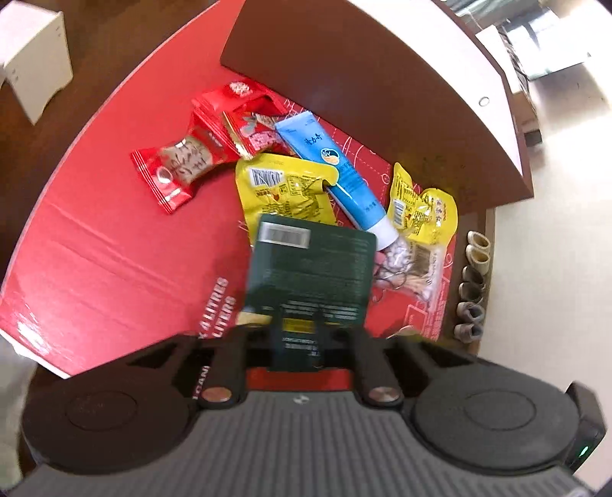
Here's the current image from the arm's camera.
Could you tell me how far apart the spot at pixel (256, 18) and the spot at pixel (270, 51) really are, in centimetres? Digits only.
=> 3.4
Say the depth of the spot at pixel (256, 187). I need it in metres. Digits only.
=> 0.196
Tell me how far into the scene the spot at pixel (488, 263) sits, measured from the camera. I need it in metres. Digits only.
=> 1.521
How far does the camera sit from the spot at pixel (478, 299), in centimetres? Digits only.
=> 144.2
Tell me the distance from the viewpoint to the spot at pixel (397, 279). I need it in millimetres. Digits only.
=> 246
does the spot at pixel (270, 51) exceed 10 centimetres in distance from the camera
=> Yes.
